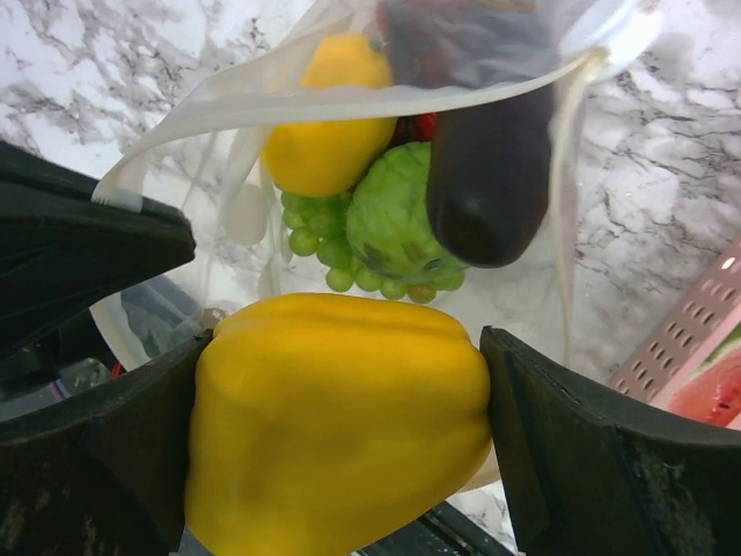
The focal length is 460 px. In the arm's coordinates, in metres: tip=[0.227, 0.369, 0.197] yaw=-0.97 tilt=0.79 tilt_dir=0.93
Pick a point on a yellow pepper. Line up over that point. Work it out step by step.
Yellow pepper: pixel (338, 423)
Spot straight below the gripper: (356, 340)
Gap right in the picture ≈ 0.011 m, after correcting for the viewing angle (in raw pixels, the point is left of the landing spot)
Gap up in the picture ≈ -0.009 m
Picture right, in the arm's axes = (cos(yaw), sin(yaw)) = (cos(-0.97), sin(-0.97)) = (0.565, -0.825)
Picture up, in the arm's axes = (-sin(yaw), cos(yaw)) = (0.825, 0.565)
Move = gap right · picture right + gap up · picture up = 0.011 · (0.565, -0.825) + (-0.009) · (0.825, 0.565) = (-0.001, -0.014) m
New position = tip + move = (0.227, 0.369) + (-0.001, -0.014) = (0.226, 0.355) m
Length of the move = √((-0.001)² + (-0.014)²) = 0.014 m
Lined up already (within 0.02 m)? 0.014 < 0.02, so yes
